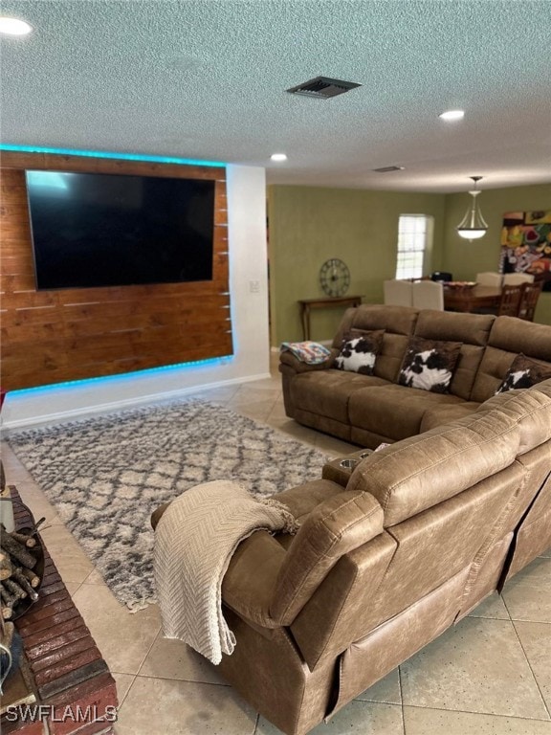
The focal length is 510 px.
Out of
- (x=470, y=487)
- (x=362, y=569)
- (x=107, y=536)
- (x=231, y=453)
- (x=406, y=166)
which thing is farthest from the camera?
(x=406, y=166)

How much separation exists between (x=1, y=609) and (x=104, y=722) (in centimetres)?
42

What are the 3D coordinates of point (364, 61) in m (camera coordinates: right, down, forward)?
(0.39, -1.32, 2.21)

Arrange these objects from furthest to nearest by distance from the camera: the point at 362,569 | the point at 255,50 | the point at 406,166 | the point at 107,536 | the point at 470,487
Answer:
the point at 406,166 → the point at 107,536 → the point at 255,50 → the point at 470,487 → the point at 362,569

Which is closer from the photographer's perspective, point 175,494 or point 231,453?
point 175,494

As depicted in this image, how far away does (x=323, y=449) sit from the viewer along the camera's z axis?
4047 millimetres

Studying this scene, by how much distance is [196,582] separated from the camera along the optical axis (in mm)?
1592

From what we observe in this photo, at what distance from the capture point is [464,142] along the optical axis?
409 centimetres

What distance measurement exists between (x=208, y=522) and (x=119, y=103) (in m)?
2.34

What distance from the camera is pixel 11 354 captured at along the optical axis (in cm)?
441

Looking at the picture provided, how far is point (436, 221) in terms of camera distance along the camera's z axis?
9.21 metres

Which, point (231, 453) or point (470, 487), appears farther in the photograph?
point (231, 453)

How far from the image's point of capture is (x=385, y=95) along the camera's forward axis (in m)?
2.72

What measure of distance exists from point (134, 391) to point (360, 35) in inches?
159

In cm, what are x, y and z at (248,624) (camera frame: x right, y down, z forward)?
(-8, 80, 160)

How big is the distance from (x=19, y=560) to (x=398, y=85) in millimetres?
2669

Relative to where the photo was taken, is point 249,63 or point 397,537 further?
point 249,63

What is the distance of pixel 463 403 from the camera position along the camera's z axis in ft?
12.0

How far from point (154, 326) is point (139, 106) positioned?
256 centimetres

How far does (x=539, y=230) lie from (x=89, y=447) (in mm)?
7293

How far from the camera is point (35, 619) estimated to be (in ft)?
5.22

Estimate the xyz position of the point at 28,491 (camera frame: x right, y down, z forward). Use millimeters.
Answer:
(-1653, 828, 3438)

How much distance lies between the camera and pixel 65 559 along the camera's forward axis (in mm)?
2689
